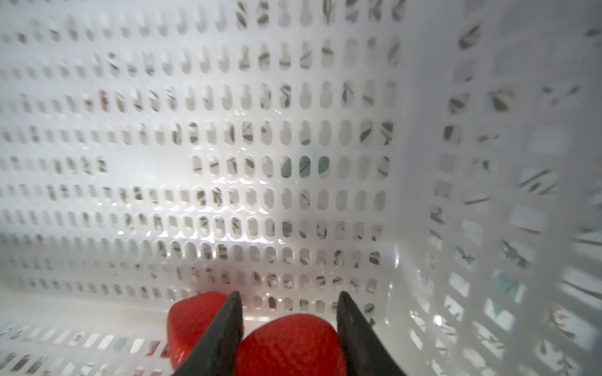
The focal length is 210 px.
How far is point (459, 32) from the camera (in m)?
0.082
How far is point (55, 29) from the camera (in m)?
0.103
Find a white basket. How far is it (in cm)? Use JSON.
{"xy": [274, 150], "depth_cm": 10.6}
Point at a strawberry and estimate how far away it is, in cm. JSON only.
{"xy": [293, 346], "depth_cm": 6.6}
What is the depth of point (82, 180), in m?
0.123
